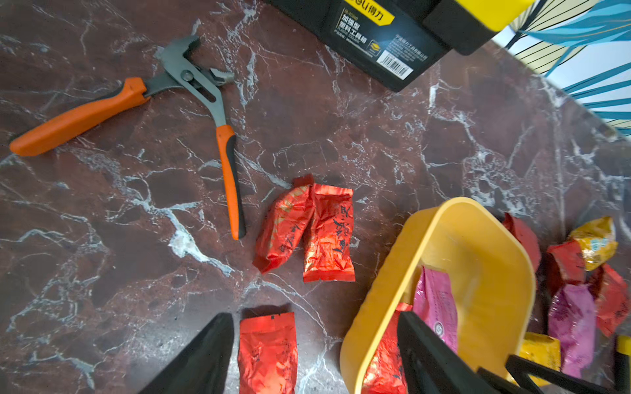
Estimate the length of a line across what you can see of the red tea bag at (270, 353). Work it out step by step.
Physical size ≈ 5.5 cm
Edge pixels: (238, 353), (297, 353)
Size in pixels = 297 - 238 = 59 px
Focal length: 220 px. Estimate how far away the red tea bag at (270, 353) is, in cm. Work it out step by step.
Depth = focal length * physical size / size in pixels = 220 * 5.5 / 59 = 20.5 cm
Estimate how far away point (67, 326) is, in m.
0.188
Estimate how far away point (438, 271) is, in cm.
29.6
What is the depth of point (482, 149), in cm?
35.3
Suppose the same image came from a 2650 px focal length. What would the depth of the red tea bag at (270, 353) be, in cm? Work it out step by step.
Depth = focal length * physical size / size in pixels = 2650 * 5.5 / 59 = 247.0 cm
